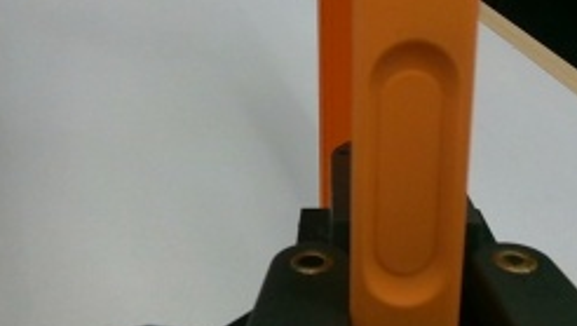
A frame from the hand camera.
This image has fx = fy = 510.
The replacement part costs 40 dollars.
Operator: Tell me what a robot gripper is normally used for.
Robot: Grasping and moving objects.
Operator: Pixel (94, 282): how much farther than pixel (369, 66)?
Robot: 15.5 centimeters
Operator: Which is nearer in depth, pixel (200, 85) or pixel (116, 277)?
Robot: Pixel (116, 277)
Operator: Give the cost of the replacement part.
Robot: The replacement part costs 40 dollars.
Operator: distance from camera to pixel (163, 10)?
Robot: 38.9 centimeters
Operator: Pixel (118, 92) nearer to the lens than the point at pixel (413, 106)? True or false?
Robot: False
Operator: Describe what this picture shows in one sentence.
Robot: A close-up from a gripper's camera shows orange fingers and a black mount with brass-colored inserts above a plain, pale surface.
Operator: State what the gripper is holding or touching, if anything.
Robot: The gripper doesn't appear to be holding anything.
